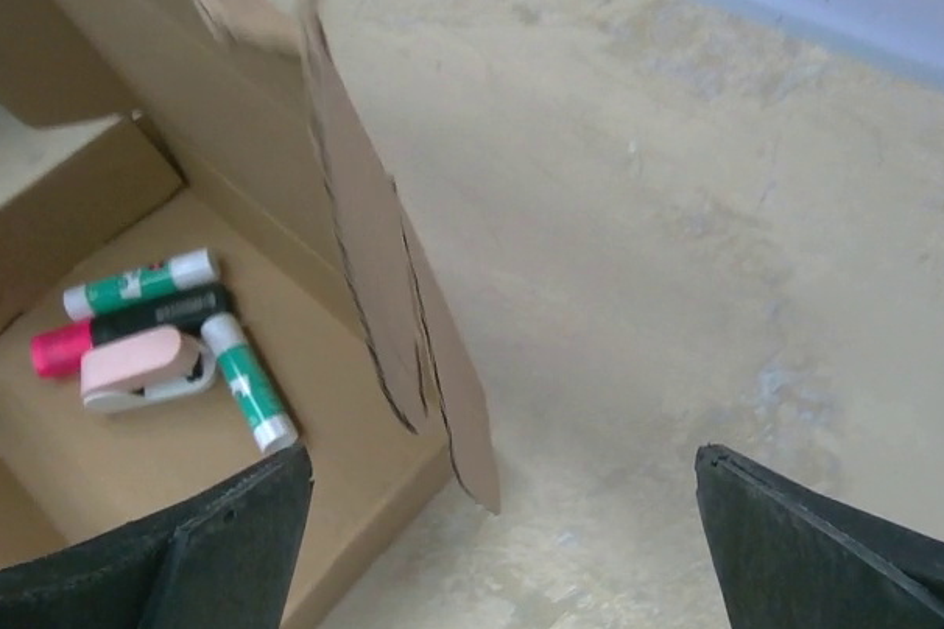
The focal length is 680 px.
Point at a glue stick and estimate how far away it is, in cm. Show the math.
Pixel: (186, 271)
Edges: (64, 307), (214, 263)
Apparent span = sqrt((214 - 64)^2 + (307 - 263)^2) = 156 px
True span: about 8.5 cm
Distance from the camera = focal length * true span / apparent span = 680 * 8.5 / 156 = 37.1 cm
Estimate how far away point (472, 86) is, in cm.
46.0
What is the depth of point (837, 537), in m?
0.084
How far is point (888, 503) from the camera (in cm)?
34.4
